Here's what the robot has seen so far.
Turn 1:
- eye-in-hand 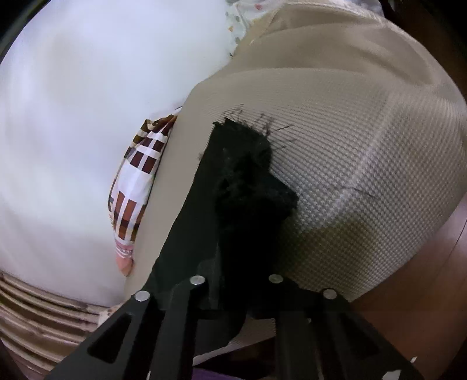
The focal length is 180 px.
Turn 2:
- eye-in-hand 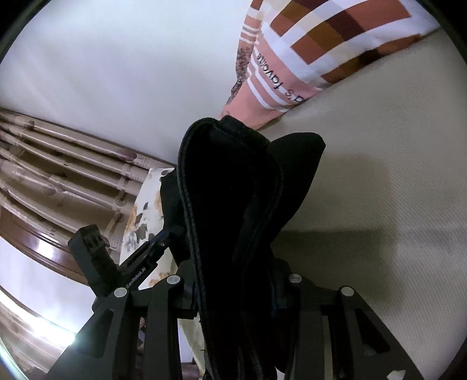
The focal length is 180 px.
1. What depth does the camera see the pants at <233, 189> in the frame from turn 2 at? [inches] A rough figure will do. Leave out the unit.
3
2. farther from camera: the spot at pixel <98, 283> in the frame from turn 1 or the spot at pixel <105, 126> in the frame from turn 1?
spot at pixel <98, 283> in the frame from turn 1
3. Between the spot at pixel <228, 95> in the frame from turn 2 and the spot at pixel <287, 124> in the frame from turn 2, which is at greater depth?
spot at pixel <228, 95> in the frame from turn 2
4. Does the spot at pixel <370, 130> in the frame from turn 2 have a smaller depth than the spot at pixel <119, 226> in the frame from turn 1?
yes
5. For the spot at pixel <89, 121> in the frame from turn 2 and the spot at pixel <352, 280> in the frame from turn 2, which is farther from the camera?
spot at pixel <89, 121> in the frame from turn 2
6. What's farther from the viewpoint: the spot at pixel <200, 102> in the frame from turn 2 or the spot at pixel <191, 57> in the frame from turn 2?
spot at pixel <200, 102> in the frame from turn 2
